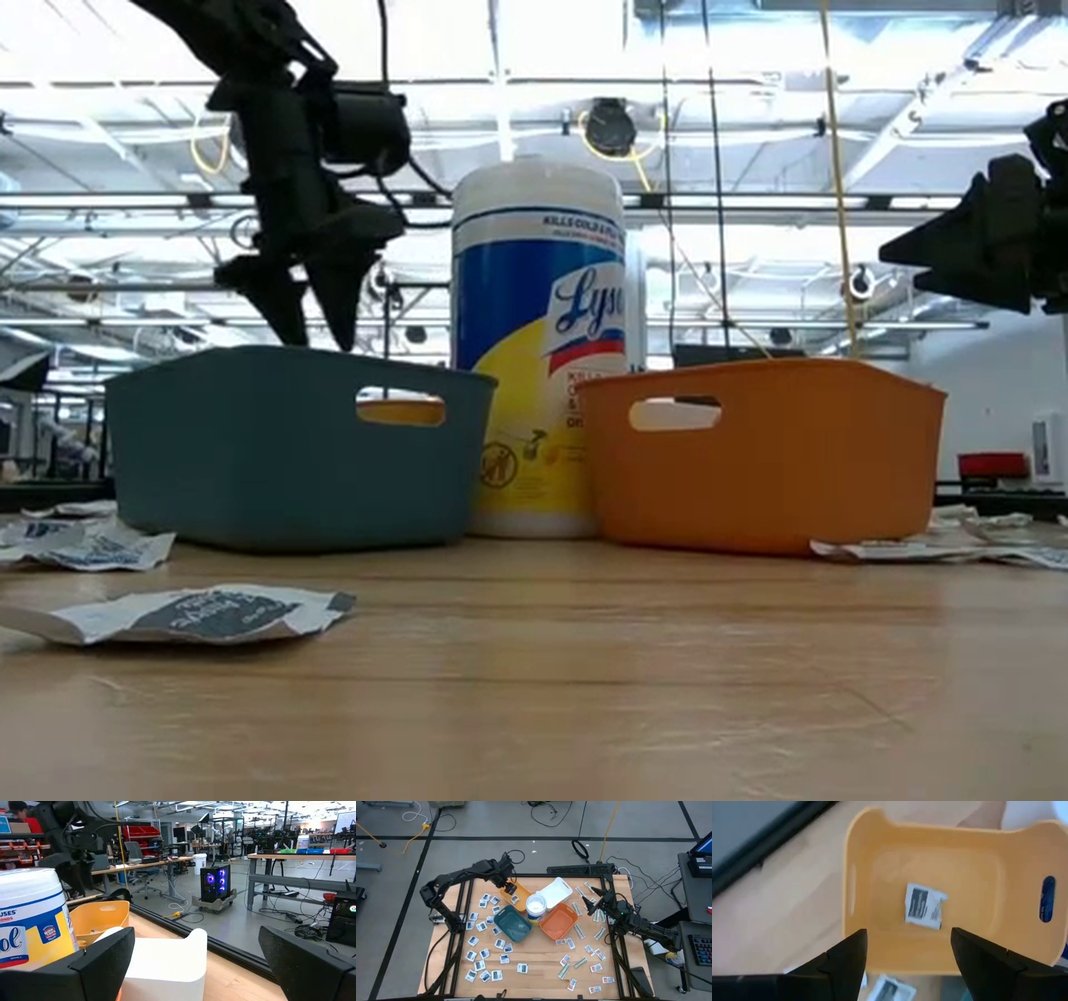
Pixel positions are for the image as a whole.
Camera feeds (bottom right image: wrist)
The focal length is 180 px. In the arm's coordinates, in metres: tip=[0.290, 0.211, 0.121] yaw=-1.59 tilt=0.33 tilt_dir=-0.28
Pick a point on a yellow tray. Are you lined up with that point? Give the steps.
Yellow tray: at (878, 867)
Going straight down, the gripper lands at: (891, 915)
Offset right in the image ~ -0.016 m
Offset up in the image ~ 0.060 m
Image right, in the arm's axes = (cos(yaw), sin(yaw)) = (cos(-1.59), sin(-1.59)) = (-0.019, -1.000)
Image up, in the arm's axes = (-sin(yaw), cos(yaw)) = (1.000, -0.019)
Move = offset right * image right + offset up * image up = -0.016 * (-0.019, -1.000) + 0.060 * (1.000, -0.019) = (0.060, 0.015) m
Target = tip + move = (0.290, 0.211) + (0.060, 0.015) = (0.350, 0.226) m
Length of the move = sqrt(0.060**2 + 0.015**2) = 0.062 m
Lined up (within 0.02 m)? 0.062 >= 0.02, so no
